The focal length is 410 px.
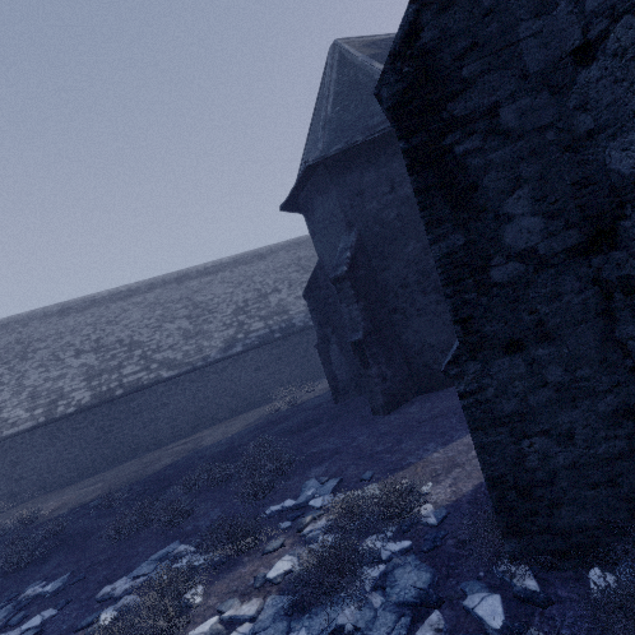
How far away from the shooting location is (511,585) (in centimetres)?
388

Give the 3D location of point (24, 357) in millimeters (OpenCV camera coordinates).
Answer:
(-14844, 2059, 21275)

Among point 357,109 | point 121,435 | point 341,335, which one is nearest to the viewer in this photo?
point 357,109

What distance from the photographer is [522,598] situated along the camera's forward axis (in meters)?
3.67

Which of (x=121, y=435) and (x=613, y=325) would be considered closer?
(x=613, y=325)

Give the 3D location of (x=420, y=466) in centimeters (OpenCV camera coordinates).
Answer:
(186, 267, 724)

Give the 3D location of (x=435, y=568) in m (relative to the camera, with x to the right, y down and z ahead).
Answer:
(1.35, 2.84, 4.55)

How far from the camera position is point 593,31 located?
10.1 feet

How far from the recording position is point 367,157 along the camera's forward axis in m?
11.4

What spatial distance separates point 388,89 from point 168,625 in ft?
21.9

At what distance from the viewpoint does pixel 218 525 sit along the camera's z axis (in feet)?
23.5

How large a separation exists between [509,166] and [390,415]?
27.1 feet

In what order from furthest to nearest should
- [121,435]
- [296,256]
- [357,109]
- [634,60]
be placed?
[296,256]
[121,435]
[357,109]
[634,60]

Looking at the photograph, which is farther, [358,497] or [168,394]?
[168,394]

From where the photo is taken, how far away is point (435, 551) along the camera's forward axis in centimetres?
483

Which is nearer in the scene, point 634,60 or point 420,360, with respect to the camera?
point 634,60

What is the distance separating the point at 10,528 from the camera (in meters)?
12.8

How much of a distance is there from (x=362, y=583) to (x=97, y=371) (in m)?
19.2

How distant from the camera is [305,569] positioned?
5.13 metres

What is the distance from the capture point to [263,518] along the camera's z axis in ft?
23.1

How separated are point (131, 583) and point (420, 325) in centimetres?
866

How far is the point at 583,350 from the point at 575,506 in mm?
1512

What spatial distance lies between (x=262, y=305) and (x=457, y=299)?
2042 cm
